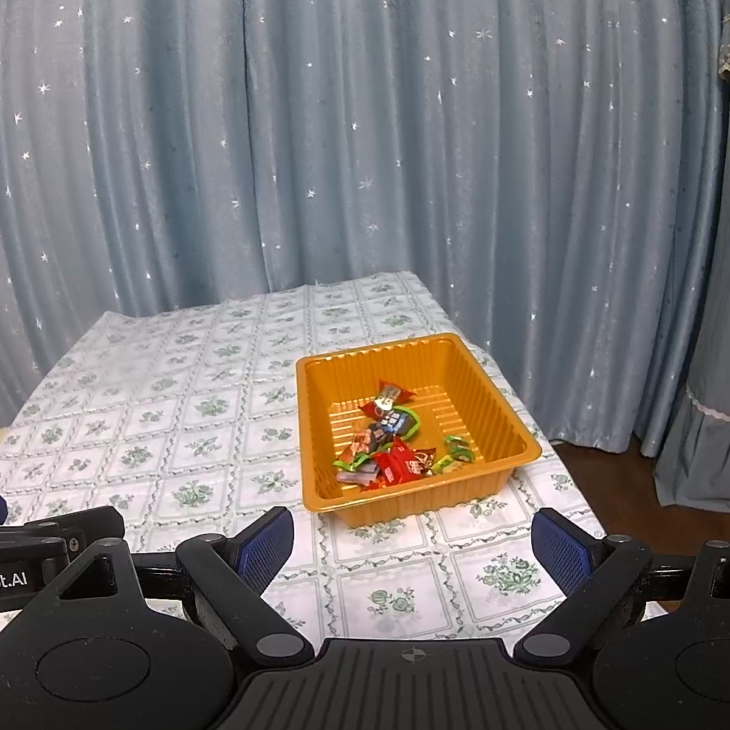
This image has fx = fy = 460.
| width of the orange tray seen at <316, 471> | 21.4 cm |
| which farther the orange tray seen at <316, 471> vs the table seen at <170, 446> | The table |
